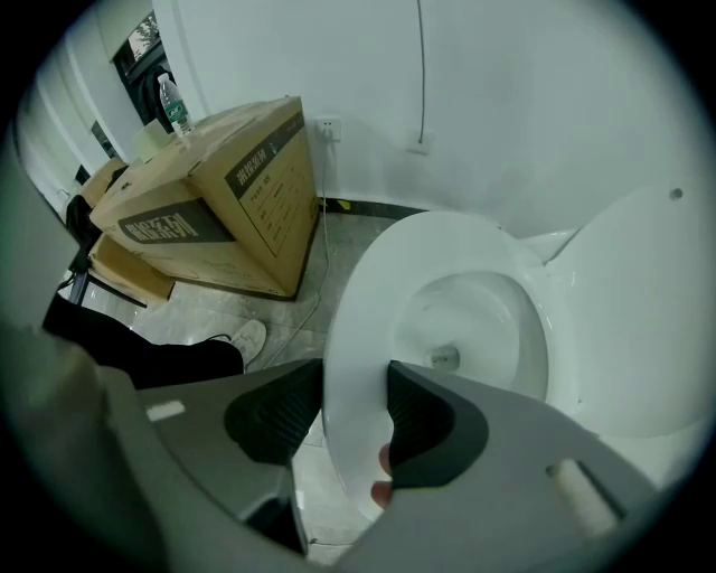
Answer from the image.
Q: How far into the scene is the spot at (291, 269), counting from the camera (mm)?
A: 533
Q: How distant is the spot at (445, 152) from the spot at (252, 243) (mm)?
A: 712
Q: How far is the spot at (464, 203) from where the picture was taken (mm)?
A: 687
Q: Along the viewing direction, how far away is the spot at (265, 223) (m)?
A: 0.338
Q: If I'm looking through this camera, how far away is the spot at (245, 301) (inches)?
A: 24.3
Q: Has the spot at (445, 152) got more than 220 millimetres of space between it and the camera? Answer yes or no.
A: Yes
